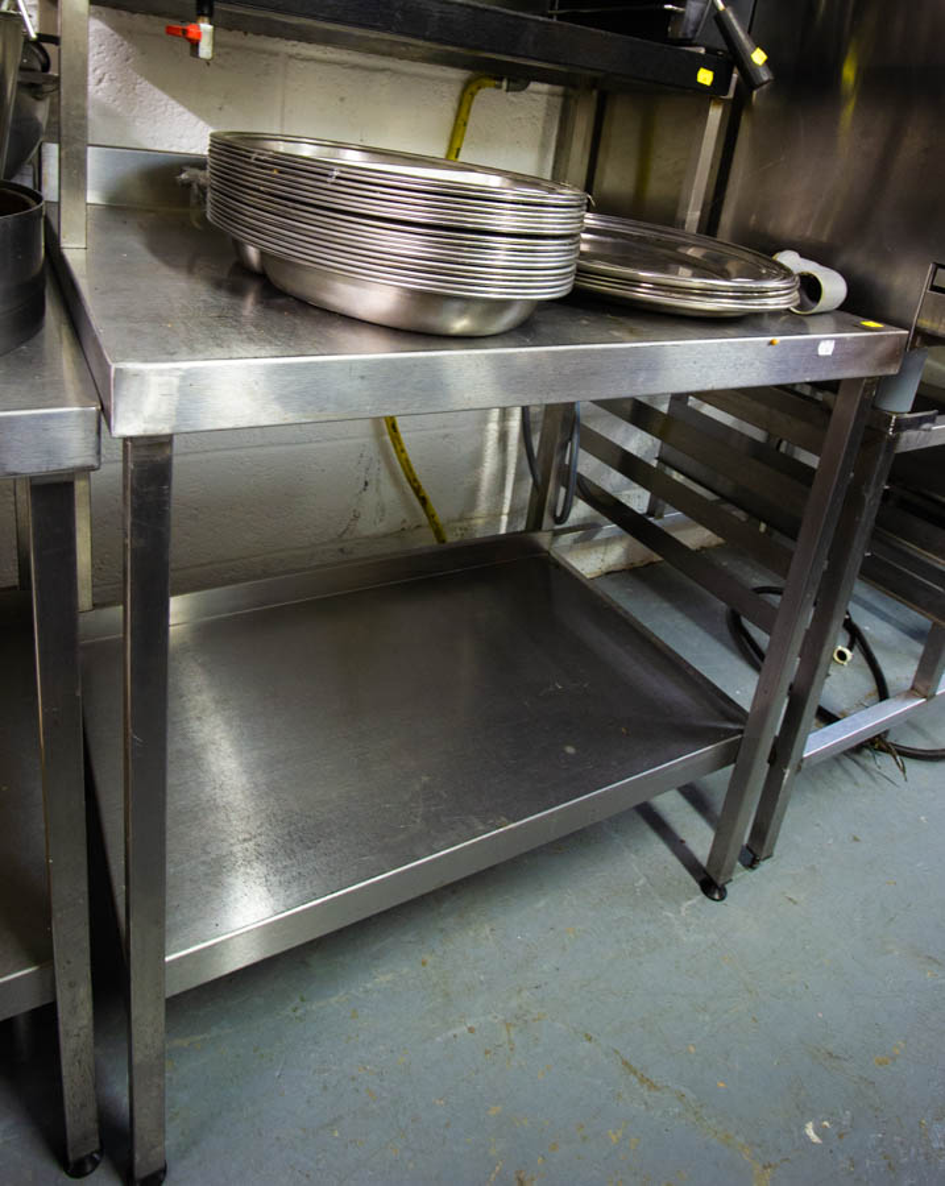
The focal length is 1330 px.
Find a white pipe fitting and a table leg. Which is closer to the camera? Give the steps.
White pipe fitting: pixel (815, 283), depth: about 168.9 cm
Table leg: pixel (66, 805), depth: about 134.8 cm
Compare the depths: 134.8 < 168.9
Closer: table leg
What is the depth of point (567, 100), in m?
2.246
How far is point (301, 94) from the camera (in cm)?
200.8
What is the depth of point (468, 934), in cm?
189.3
